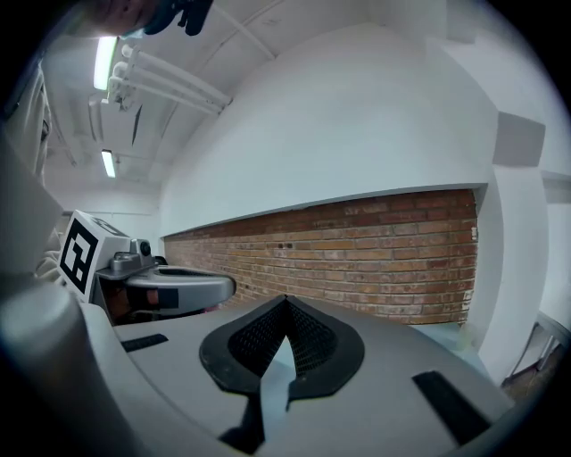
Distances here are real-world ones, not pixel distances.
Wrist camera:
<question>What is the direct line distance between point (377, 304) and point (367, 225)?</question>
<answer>Roughly 41.9 centimetres in a straight line.</answer>
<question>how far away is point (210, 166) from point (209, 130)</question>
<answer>Somewhere around 60.8 centimetres.</answer>
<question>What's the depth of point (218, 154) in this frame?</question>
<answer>That's 112.3 centimetres.</answer>
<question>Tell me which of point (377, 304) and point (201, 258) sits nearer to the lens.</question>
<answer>Should be point (377, 304).</answer>
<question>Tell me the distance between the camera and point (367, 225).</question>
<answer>That's 61.3 centimetres.</answer>
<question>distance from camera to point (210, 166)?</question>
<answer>That's 120.1 centimetres.</answer>
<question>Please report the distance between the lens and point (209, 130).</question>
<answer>Somewhere near 130.1 centimetres.</answer>
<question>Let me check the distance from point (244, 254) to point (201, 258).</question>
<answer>91.7 centimetres</answer>
